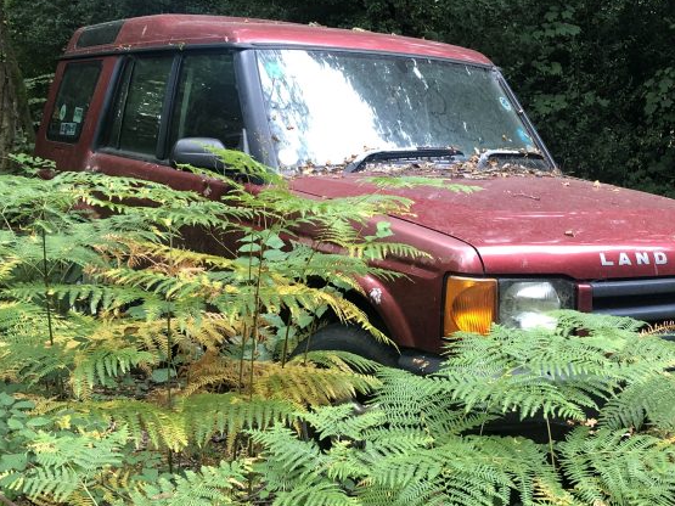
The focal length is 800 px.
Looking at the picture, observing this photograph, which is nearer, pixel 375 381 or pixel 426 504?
pixel 426 504

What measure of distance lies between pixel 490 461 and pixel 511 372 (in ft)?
0.94

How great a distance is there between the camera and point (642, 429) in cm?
291

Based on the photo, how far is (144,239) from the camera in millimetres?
3132

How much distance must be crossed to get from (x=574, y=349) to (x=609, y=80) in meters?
10.3

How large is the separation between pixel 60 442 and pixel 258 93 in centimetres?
249

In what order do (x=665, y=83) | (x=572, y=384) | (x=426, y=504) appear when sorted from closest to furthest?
(x=426, y=504) → (x=572, y=384) → (x=665, y=83)

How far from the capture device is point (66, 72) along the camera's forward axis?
6.32m

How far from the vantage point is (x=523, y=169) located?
4.43m

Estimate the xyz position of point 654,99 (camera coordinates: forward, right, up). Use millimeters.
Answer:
(11090, 4434, 2141)

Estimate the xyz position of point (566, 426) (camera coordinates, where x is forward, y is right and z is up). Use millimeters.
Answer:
(2852, 829, -628)

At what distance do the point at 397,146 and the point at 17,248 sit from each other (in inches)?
79.3

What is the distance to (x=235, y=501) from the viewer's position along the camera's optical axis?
91.1 inches

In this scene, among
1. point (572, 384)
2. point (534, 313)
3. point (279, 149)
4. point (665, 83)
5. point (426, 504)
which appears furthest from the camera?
point (665, 83)

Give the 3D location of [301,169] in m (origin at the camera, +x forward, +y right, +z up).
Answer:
(3.88, -0.17, 0.40)

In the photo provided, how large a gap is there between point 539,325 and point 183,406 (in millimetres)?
1273

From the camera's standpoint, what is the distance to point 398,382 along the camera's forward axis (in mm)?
2538

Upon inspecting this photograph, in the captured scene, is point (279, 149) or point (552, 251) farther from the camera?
point (279, 149)

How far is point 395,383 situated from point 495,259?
2.19ft

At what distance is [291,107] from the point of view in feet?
13.5

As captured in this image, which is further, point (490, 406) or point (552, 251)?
point (552, 251)

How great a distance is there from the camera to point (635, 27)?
38.1 ft

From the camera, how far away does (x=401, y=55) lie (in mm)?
4683
